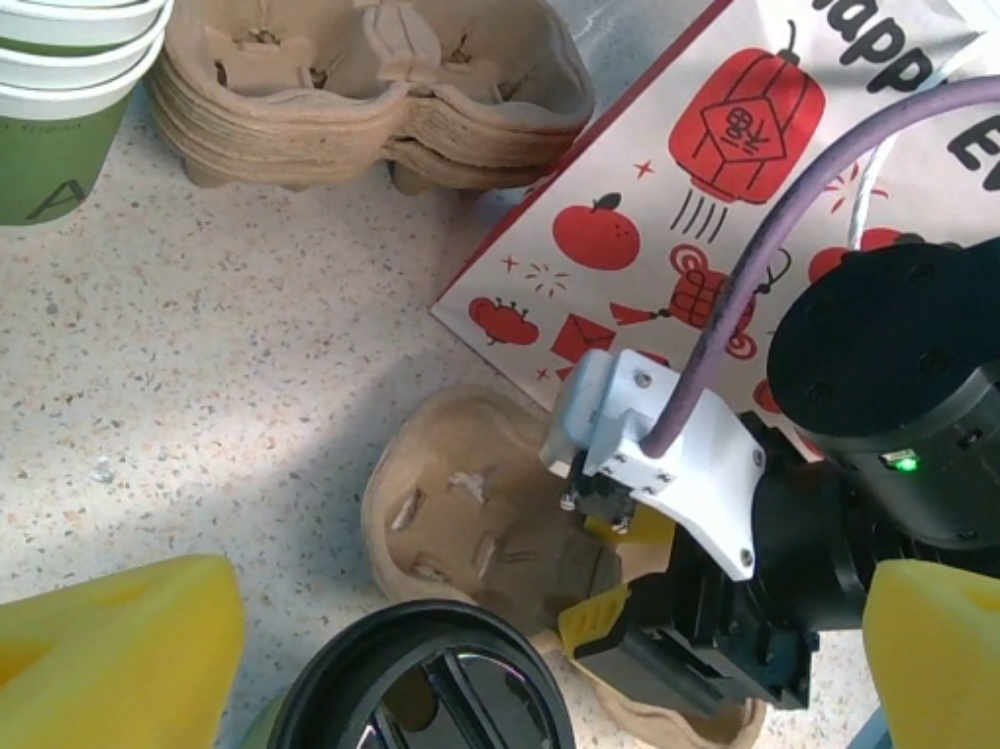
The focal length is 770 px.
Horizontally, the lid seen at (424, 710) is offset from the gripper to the left.
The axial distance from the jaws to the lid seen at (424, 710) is six centimetres.
